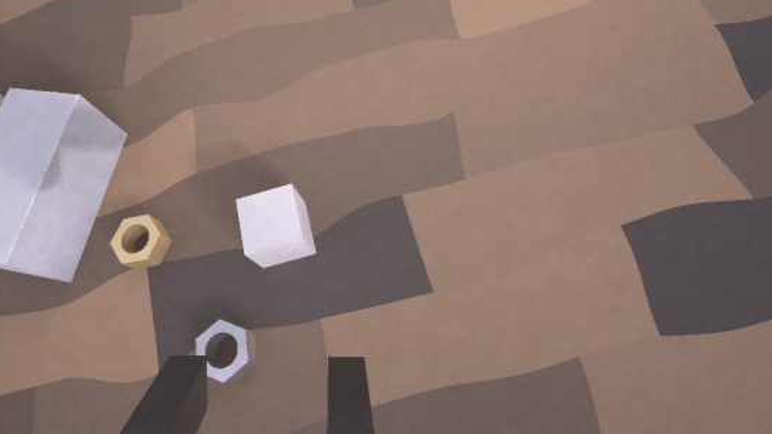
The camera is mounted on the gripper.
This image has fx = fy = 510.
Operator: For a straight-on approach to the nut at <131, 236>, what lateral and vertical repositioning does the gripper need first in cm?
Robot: 9.4 cm left and 0.6 cm up, roughly.
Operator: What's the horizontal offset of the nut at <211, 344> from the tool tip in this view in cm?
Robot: It comes to 4.1 cm left.
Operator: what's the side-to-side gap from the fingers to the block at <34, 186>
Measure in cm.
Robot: Probably 13.3 cm left.
